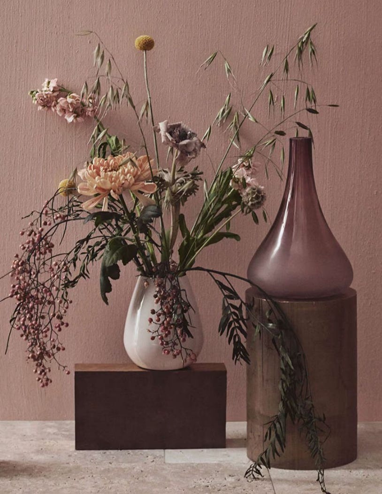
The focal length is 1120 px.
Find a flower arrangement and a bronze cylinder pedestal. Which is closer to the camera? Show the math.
Flower arrangement: pixel (156, 219), depth ≈ 185.0 cm
Bronze cylinder pedestal: pixel (324, 375), depth ≈ 166.7 cm
Comparison: 166.7 < 185.0
Closer to the camera: bronze cylinder pedestal
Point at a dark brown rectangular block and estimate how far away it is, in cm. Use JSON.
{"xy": [150, 406], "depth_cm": 174.5}
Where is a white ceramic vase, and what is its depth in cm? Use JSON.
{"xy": [143, 337], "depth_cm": 172.7}
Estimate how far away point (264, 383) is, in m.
1.682
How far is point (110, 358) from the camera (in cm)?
186.9
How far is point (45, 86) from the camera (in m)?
1.796
